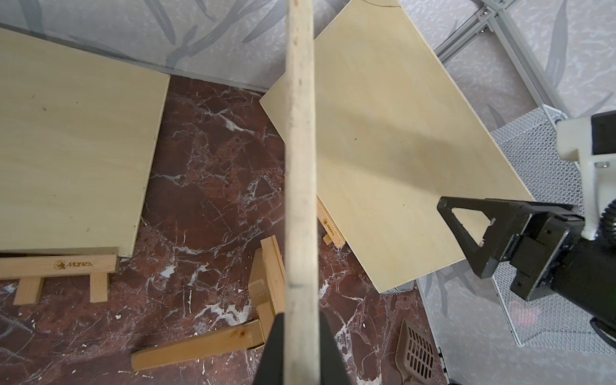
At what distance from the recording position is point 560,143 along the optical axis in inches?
8.56

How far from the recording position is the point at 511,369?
570 millimetres

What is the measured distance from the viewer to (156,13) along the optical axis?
1.421 feet

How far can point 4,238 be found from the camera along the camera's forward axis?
0.963ft

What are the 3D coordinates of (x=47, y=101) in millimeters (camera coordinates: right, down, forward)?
(-377, -123, 351)

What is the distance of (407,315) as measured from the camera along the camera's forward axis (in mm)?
618

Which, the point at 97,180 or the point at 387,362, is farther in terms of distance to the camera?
the point at 387,362

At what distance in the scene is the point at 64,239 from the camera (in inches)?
12.55

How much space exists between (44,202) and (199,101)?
30.2cm

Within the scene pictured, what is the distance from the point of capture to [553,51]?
0.500 meters

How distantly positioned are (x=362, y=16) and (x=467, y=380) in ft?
2.597

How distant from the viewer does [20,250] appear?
29.7 centimetres

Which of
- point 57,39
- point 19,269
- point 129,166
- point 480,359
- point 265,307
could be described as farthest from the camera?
point 480,359

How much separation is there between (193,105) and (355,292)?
504 millimetres

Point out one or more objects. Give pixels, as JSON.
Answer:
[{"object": "light wooden A-frame easel stand", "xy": [198, 349]}]

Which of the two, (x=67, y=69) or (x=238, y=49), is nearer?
(x=67, y=69)

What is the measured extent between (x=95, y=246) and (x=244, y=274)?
22.1cm

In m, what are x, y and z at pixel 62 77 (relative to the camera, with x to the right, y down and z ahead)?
(-0.374, -0.164, 0.369)
